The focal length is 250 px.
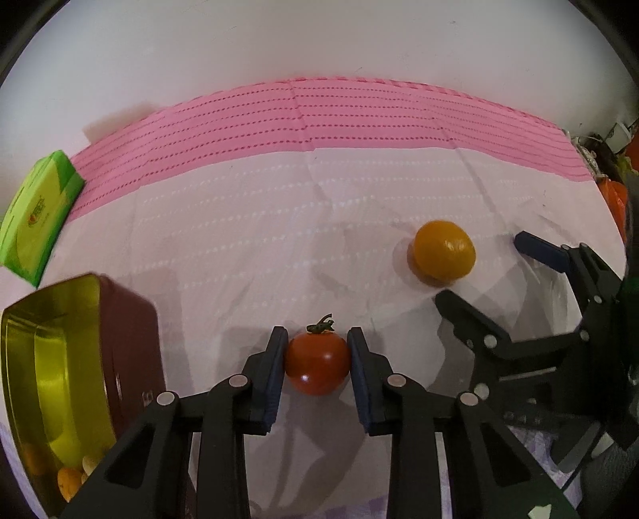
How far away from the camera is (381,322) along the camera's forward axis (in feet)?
0.436

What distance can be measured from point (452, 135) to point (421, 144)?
55 millimetres

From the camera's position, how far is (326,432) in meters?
0.109

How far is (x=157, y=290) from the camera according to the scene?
5.27 inches

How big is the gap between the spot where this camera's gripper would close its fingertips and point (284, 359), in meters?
0.031

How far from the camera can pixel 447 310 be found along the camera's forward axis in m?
0.128

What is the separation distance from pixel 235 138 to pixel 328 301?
0.536 ft

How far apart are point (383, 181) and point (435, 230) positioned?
6.5 cm

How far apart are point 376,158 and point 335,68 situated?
0.171m

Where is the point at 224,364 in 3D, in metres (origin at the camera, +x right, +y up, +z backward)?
(-0.051, -0.050, -0.120)

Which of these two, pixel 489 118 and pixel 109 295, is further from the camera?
pixel 489 118

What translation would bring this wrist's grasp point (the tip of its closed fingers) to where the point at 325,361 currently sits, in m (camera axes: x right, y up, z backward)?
(0.003, -0.002, 0.034)

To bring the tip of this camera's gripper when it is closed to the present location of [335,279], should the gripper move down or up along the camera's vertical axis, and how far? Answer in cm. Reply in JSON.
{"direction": "up", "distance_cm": 3.0}

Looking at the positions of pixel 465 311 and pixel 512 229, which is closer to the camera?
pixel 465 311

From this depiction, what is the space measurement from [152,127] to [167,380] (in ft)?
0.868

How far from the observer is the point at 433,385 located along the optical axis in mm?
119

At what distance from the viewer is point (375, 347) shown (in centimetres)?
12.8

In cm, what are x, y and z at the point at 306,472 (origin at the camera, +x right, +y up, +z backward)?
(-0.6, -10.7, -9.9)

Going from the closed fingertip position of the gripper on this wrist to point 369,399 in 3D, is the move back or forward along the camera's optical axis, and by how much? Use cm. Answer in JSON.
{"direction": "back", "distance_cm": 6.0}

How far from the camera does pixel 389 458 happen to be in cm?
10.2

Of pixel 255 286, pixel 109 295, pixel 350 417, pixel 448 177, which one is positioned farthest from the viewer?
pixel 448 177

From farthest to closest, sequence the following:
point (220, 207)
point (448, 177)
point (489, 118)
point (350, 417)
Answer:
point (489, 118) → point (448, 177) → point (220, 207) → point (350, 417)

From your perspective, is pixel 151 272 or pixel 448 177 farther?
pixel 448 177

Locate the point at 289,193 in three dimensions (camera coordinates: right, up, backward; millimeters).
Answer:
(-19, 54, -164)

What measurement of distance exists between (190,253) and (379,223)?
0.412 feet

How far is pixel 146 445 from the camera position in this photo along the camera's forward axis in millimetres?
45

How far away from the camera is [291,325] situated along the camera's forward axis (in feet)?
0.429
